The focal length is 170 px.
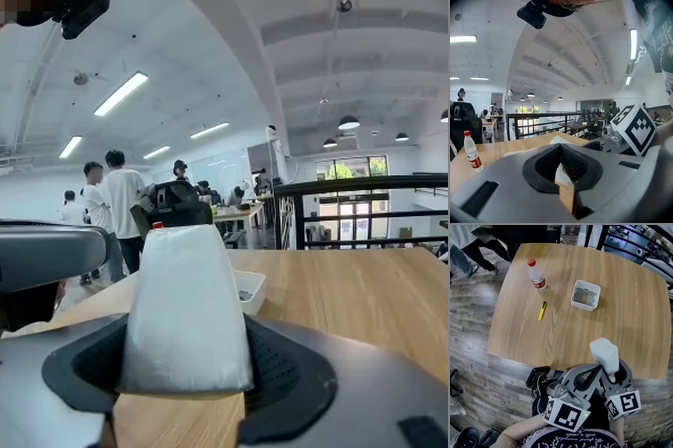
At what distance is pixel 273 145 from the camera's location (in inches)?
49.39

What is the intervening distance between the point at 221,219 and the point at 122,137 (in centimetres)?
502.9

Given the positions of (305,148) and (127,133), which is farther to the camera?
(305,148)

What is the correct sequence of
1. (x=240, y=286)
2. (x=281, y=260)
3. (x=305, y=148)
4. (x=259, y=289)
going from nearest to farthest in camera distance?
(x=259, y=289) → (x=240, y=286) → (x=281, y=260) → (x=305, y=148)

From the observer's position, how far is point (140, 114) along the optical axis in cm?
387.4

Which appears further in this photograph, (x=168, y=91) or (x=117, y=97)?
(x=168, y=91)

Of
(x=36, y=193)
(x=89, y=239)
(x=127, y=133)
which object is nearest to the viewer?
(x=89, y=239)

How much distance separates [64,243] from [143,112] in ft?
17.218

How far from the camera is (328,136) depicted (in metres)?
5.320

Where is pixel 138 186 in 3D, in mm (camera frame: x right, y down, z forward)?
(-724, -339, 1335)

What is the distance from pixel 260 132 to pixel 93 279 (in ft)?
18.746

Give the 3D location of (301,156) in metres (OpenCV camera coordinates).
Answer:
(2.772, -2.347, 5.810)

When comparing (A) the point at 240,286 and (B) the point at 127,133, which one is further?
(B) the point at 127,133

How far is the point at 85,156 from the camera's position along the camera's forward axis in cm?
423.2

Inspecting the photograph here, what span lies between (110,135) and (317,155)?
269.88 inches

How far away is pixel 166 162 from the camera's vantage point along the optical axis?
587.5cm

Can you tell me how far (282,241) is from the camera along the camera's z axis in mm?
1312

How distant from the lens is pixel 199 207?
975 millimetres

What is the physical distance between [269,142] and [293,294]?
1.067 metres

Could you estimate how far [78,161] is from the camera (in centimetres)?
408.6

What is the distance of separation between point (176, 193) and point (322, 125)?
6496mm

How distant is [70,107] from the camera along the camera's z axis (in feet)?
7.982

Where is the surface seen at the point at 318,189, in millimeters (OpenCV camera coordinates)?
(604, -219, 1056)
